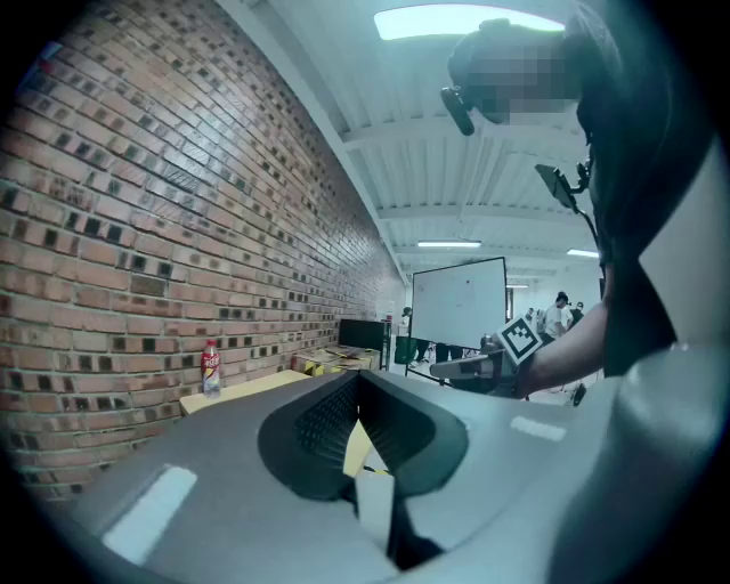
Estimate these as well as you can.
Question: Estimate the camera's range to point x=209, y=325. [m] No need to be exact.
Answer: 0.44 m

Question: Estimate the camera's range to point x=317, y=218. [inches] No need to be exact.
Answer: 40 in

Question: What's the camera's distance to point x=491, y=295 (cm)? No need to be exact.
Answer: 127 cm

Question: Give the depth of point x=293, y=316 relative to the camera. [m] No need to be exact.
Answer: 0.84 m

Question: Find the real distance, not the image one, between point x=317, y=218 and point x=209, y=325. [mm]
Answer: 834 mm

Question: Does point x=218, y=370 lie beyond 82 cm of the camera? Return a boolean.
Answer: False

